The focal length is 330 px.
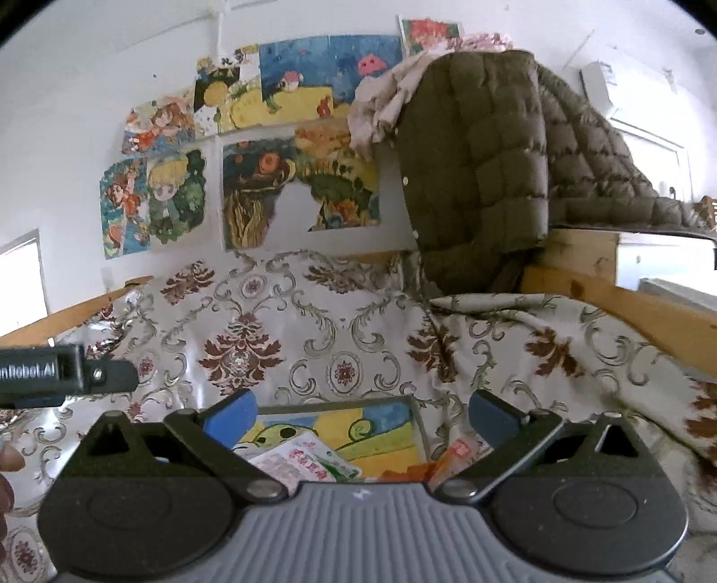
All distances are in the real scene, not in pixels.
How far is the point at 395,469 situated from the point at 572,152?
69.4 centimetres

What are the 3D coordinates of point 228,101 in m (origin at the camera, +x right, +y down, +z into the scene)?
(-0.473, -0.736, 0.929)

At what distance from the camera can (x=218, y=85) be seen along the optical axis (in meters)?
0.910

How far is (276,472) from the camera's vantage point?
32.9cm

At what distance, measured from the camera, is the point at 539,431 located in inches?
2.87

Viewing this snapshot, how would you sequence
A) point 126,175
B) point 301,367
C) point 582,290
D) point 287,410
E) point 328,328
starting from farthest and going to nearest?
1. point 126,175
2. point 328,328
3. point 301,367
4. point 287,410
5. point 582,290

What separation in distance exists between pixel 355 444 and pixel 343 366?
0.171 meters

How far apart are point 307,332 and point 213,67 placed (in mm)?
1073

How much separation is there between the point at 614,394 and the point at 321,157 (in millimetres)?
1033

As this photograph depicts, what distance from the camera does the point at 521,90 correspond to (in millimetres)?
506

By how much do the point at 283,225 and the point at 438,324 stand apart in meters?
0.654

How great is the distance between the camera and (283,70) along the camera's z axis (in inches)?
36.30

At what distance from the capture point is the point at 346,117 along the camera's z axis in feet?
3.212

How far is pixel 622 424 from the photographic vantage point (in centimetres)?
6.4

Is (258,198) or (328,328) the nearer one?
(328,328)

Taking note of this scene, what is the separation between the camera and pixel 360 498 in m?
0.054

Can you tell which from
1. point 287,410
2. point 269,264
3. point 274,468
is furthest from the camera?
point 269,264

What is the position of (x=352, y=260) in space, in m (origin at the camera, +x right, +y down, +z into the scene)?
(-0.030, -0.151, 0.988)

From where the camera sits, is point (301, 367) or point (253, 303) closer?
point (301, 367)

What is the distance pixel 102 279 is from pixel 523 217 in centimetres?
143.3

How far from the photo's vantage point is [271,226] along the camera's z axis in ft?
3.469

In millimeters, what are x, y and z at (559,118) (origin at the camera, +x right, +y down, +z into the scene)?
(443, -436, 560)

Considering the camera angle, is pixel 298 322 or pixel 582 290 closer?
pixel 582 290
